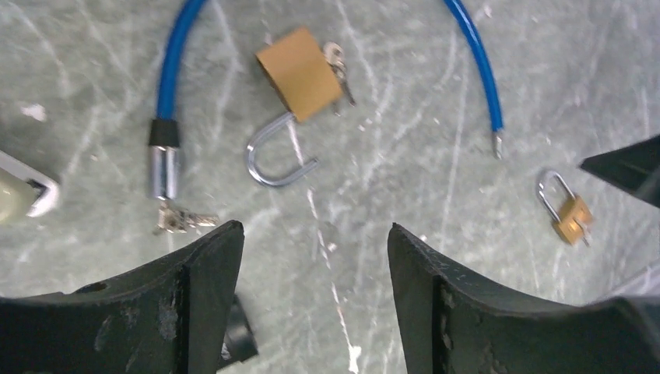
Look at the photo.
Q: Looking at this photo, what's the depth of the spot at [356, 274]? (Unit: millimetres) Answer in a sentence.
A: The range from the camera to the spot at [356, 274] is 353 mm.
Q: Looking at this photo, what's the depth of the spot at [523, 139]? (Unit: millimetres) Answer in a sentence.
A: The range from the camera to the spot at [523, 139] is 424 mm.
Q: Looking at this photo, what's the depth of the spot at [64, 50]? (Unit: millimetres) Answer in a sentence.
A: The range from the camera to the spot at [64, 50] is 238 mm.
